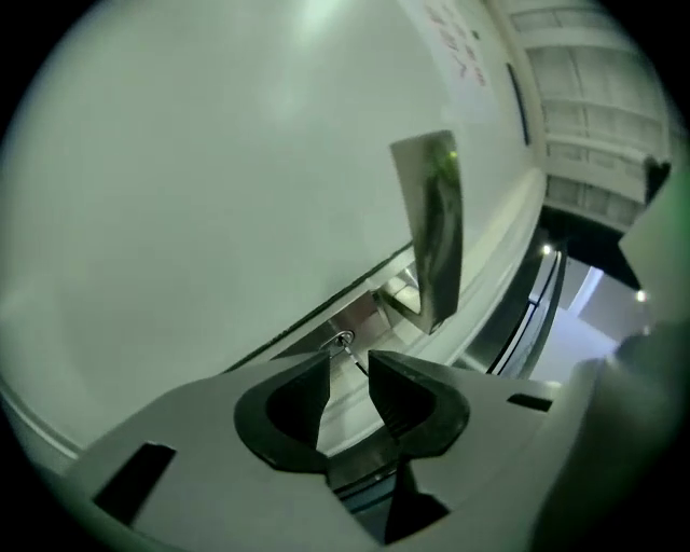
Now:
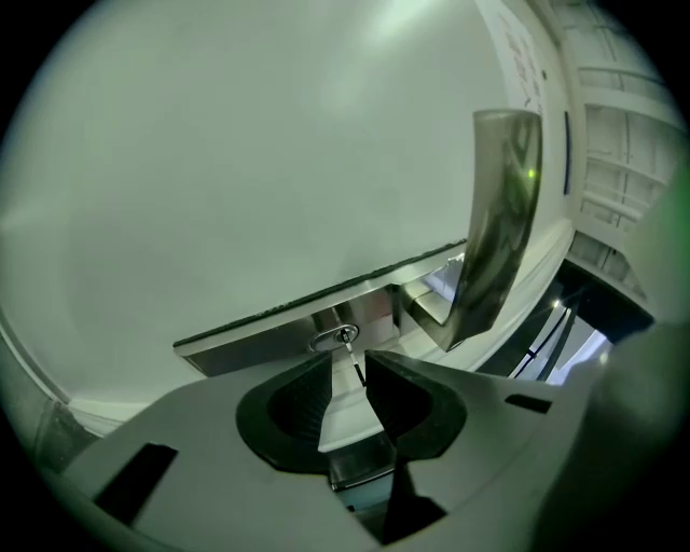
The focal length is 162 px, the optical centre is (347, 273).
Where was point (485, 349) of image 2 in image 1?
[481, 313]
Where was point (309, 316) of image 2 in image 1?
[311, 333]
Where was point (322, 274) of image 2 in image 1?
[311, 296]
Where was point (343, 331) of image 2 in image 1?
[340, 337]
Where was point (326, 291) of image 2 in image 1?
[318, 309]
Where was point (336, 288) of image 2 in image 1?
[326, 304]
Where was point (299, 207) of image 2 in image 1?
[276, 252]
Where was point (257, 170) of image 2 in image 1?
[233, 233]
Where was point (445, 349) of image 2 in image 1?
[429, 333]
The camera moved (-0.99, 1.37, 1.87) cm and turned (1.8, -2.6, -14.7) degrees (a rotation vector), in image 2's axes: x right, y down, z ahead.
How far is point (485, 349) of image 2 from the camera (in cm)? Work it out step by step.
Same point in image 1: (481, 313)
Lens distortion: too large to triangulate
Estimated depth ≈ 18.5 cm
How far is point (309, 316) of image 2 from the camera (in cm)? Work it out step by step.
Same point in image 1: (311, 333)
Lens distortion: small
With the camera's turn undone = (311, 333) rotated by (-1.8, 2.6, 14.7) degrees = (304, 328)
Disparity in y = 328 − 316 = 12 px
Pixels from centre = 328 − 273 = 55 px
Depth = (focal length × move down − pixels from centre × move ahead) / disparity = (162 × 1.37 − 55 × 1.87) / 12 = (221.94 − 102.85) / 12 = 119.09 / 12 = 9.9 cm
